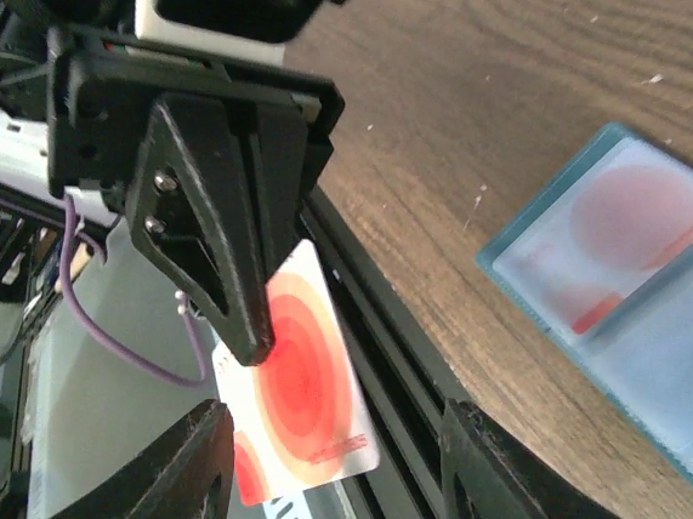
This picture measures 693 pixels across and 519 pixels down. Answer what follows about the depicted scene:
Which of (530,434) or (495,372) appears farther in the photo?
(495,372)

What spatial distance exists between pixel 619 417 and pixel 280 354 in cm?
18.0

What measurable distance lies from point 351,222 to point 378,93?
127 millimetres

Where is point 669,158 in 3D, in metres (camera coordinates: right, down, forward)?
(0.157, -0.049, 0.233)

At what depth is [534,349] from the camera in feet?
0.850

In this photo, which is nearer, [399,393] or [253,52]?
[253,52]

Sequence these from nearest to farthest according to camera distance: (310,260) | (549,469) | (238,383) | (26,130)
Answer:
1. (549,469)
2. (310,260)
3. (238,383)
4. (26,130)

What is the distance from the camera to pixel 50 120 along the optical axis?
14.6 centimetres

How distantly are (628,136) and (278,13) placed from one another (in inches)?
7.91

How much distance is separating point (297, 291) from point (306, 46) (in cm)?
49.5

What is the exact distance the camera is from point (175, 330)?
0.502 meters

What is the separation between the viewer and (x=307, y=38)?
1.802ft

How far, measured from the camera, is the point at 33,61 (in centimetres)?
21.6

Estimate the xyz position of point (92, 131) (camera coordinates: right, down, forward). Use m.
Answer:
(-0.079, -0.040, 0.143)

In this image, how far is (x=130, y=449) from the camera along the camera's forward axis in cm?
47.6

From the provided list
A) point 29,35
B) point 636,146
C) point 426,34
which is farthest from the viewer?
point 426,34

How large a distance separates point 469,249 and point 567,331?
8.7 cm

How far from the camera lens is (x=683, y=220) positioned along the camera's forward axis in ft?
0.725

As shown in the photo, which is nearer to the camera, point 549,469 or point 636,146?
point 549,469

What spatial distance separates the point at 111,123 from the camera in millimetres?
142

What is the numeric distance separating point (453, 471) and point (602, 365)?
0.160 meters

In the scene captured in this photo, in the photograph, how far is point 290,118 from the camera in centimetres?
15.6

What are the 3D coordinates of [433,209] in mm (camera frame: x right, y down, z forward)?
(62, -36, 338)
